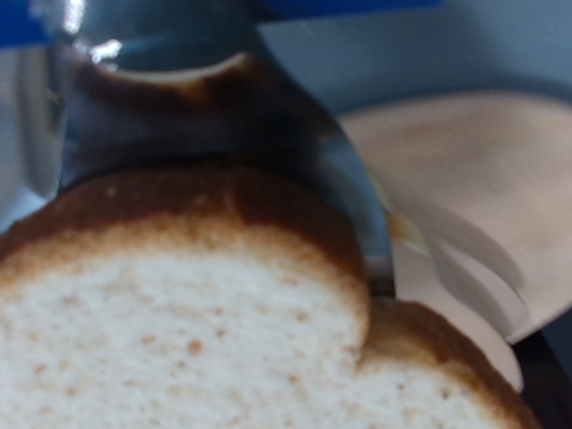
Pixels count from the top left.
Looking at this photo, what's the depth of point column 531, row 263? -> 8.2 in
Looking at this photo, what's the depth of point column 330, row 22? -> 6.4 in
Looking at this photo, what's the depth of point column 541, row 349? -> 9.4 in
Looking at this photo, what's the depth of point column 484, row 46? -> 6.8 in
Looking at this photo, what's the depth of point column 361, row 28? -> 6.5 in
